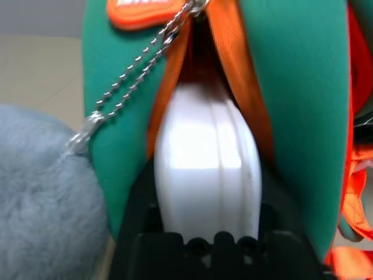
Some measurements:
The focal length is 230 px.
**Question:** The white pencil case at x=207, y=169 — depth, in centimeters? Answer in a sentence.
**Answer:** The white pencil case at x=207, y=169 appears at a camera distance of 7.3 centimeters.

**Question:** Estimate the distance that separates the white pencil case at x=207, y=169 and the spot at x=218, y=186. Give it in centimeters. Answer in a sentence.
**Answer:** Taking depth into account, the white pencil case at x=207, y=169 and the spot at x=218, y=186 are 0.6 centimeters apart.

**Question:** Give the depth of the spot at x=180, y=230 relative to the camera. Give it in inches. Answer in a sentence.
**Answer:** The distance between the lens and the spot at x=180, y=230 is 2.9 inches.

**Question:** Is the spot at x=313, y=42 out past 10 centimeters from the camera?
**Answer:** no

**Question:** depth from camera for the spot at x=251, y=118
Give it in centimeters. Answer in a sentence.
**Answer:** Looking through the camera, the spot at x=251, y=118 is about 9.0 centimeters away.

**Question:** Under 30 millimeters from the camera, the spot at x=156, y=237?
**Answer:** no

